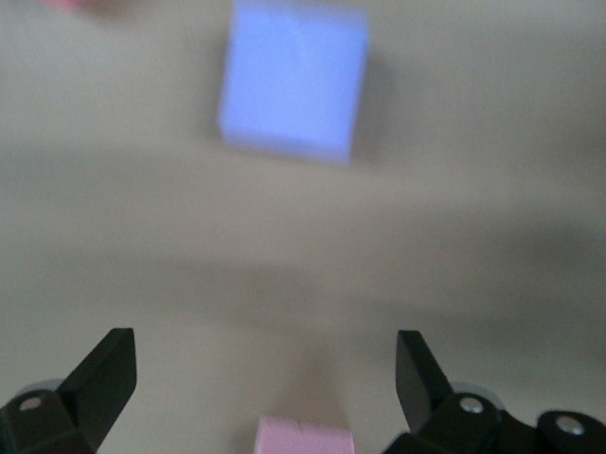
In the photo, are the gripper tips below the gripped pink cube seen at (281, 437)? no
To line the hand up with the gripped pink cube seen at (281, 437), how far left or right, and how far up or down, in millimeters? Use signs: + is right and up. 3, -103
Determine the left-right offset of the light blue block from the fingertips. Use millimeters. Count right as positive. 11
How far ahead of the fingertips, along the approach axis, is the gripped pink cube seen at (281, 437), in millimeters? 102
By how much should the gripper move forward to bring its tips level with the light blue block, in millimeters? 40
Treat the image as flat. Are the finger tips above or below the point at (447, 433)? above
